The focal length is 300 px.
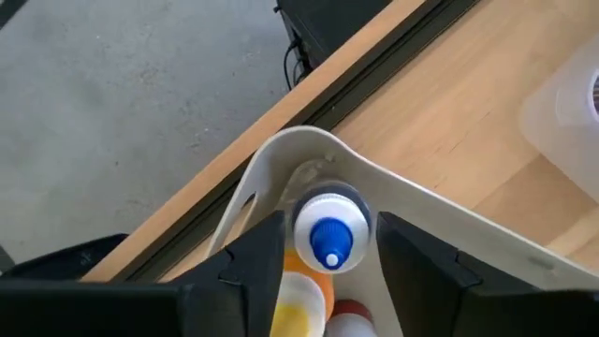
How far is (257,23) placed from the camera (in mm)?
1051

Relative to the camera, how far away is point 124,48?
1.111 m

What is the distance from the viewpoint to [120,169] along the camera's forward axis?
111.5cm

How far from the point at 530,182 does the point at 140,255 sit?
25.9 centimetres

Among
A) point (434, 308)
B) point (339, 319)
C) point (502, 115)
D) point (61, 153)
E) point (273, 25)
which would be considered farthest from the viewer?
point (61, 153)

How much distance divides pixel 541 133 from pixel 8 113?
1647 millimetres

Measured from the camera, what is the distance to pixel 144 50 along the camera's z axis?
43.34 inches

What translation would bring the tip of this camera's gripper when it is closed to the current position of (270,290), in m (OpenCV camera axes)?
(-0.019, 0.013, -0.029)

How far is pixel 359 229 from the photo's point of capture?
0.102 metres

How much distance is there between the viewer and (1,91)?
3.875ft

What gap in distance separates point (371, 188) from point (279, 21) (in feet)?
3.304

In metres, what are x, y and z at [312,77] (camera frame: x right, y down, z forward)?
(0.007, -0.062, 0.200)

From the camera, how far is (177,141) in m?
1.088

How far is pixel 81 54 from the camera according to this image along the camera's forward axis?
1134 mm

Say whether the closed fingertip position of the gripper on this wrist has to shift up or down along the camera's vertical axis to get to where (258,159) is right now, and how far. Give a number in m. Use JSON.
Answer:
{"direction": "up", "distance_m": 0.024}

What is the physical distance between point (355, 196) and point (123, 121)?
1229 millimetres

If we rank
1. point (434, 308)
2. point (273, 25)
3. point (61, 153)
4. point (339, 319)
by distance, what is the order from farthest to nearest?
point (61, 153) → point (273, 25) → point (339, 319) → point (434, 308)

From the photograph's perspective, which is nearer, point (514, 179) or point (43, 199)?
point (514, 179)

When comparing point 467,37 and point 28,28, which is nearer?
point 467,37

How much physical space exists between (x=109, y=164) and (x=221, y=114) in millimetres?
471

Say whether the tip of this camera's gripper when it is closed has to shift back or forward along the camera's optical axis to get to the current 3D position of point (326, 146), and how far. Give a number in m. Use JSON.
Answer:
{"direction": "forward", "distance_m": 0.037}

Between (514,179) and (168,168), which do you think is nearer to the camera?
(514,179)

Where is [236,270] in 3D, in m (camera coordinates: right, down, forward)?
(-0.014, 0.021, 0.064)

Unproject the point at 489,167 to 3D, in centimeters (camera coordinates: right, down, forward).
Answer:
(12.0, -0.3, 19.4)

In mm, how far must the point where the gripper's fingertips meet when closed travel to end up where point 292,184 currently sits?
94

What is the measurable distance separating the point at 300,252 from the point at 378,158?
4.64 inches

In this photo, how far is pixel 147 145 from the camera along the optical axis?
3.612 ft
